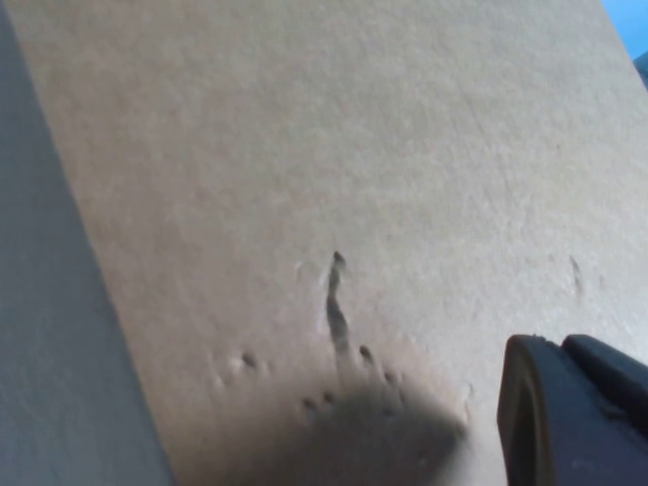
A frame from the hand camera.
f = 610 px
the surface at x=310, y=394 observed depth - 13 centimetres
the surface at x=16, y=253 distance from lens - 11 centimetres
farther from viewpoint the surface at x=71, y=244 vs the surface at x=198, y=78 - The surface at x=198, y=78
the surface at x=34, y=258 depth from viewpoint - 11 centimetres
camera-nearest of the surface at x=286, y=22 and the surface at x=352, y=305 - The surface at x=352, y=305
